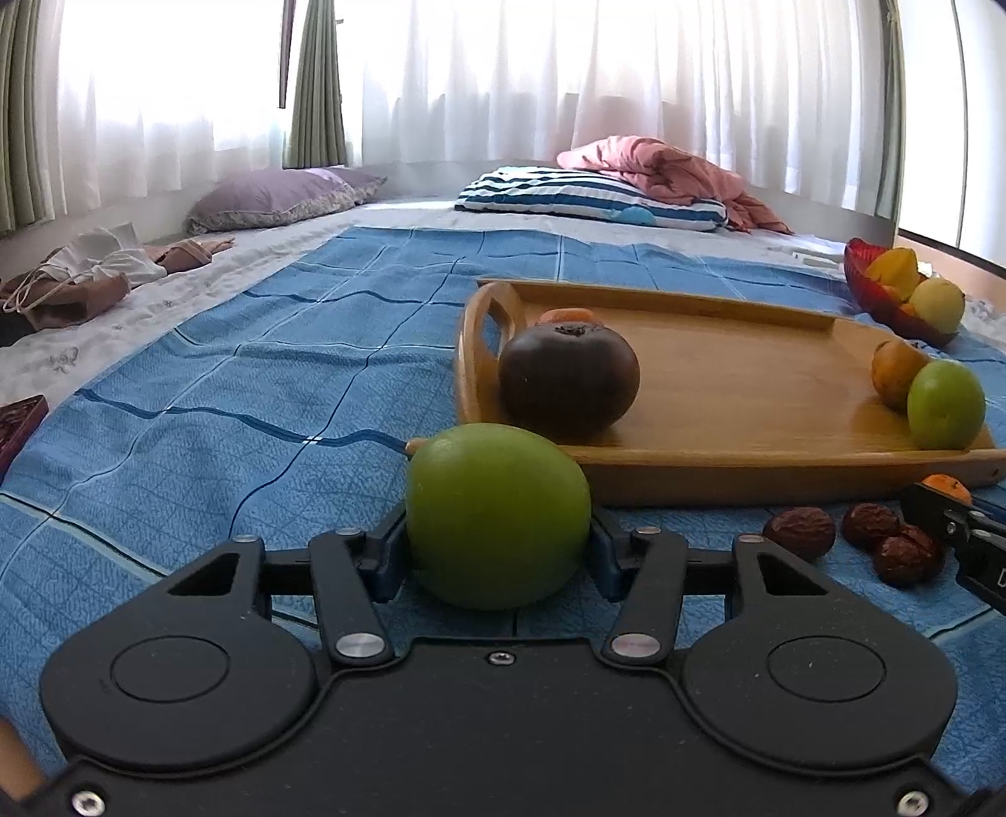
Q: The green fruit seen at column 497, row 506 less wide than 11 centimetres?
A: Yes.
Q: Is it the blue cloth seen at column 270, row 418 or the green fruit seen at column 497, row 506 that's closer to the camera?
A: The green fruit.
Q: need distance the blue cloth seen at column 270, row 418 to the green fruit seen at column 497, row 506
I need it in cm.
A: ~17.6 centimetres.
